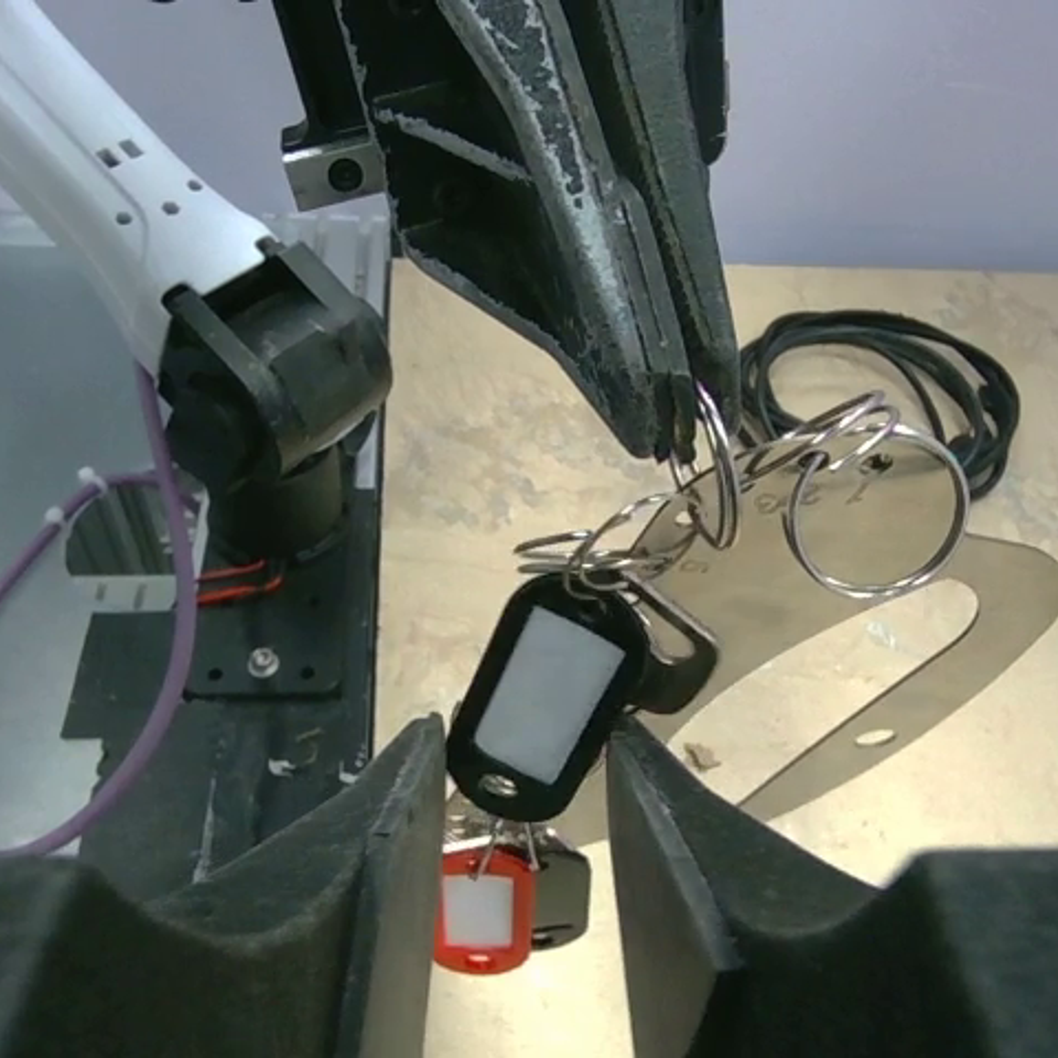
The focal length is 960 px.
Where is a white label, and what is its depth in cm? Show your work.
Position in the image: (565, 662)
Opposite edges: (507, 763), (581, 628)
Apparent size = sqrt((581 - 507)**2 + (763 - 628)**2) = 154 px
Real size ~ 2.3 cm
Distance = focal length * real size / apparent size = 960 * 2.3 / 154 = 14.3 cm
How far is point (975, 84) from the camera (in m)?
0.63
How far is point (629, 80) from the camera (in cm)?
11.0
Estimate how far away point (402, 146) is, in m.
0.15
